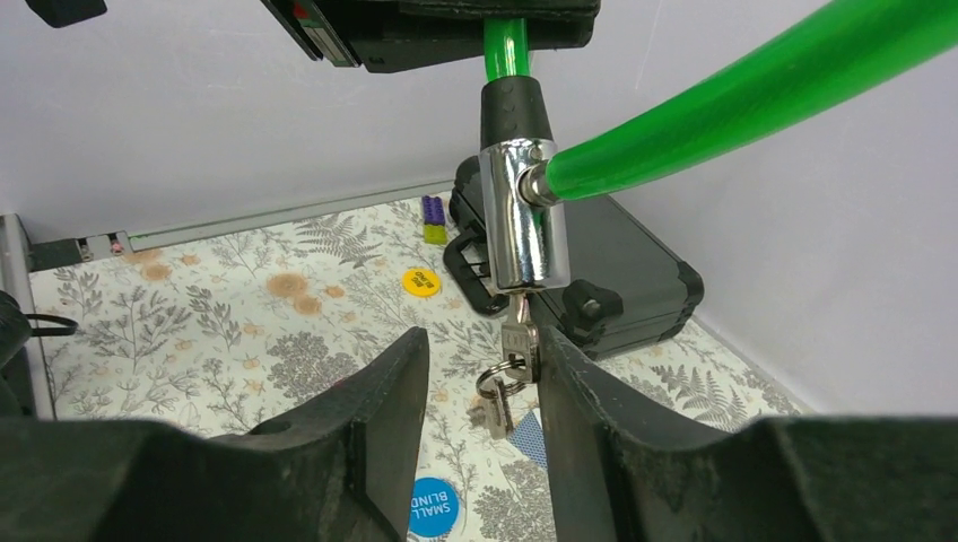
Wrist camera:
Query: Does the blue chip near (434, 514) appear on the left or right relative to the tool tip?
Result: left
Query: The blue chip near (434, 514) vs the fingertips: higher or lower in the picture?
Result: lower
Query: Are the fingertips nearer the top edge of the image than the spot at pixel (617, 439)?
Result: yes
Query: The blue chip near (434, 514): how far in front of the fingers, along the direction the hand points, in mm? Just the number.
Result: 27
